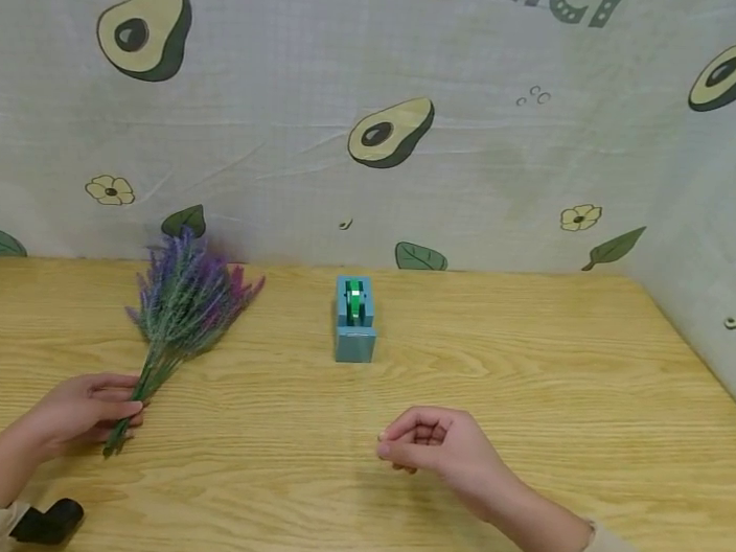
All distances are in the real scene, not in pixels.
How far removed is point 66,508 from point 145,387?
145 millimetres

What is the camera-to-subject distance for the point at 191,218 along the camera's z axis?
2.097 feet

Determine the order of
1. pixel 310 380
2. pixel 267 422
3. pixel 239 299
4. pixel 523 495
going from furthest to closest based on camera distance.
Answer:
pixel 239 299 → pixel 310 380 → pixel 267 422 → pixel 523 495

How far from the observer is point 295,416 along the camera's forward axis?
0.52 meters

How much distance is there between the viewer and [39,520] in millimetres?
358

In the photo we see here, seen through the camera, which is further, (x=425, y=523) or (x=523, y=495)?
(x=425, y=523)

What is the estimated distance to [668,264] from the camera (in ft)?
2.34

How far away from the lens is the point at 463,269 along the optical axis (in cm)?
75.7

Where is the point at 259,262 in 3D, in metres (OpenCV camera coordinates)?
(-0.165, -0.023, 0.717)

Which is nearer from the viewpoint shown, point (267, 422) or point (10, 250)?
point (267, 422)

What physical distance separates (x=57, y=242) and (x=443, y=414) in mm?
591

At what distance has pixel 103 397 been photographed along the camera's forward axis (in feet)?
1.53

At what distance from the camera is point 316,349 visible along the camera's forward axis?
1.934ft

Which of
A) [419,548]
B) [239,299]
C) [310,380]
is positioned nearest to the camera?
[419,548]

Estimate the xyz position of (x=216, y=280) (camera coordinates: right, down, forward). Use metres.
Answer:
(-0.202, 0.006, 0.624)

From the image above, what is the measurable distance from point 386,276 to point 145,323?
1.138 ft

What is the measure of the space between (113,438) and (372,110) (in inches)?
17.86

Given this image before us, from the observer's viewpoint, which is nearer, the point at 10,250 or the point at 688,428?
the point at 688,428

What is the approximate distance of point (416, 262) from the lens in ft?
2.41

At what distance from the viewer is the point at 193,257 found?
595 mm

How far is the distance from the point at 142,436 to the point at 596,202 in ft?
2.08

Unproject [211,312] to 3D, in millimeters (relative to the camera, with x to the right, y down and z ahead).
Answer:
(-194, 50, 581)

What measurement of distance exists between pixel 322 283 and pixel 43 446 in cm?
41.0
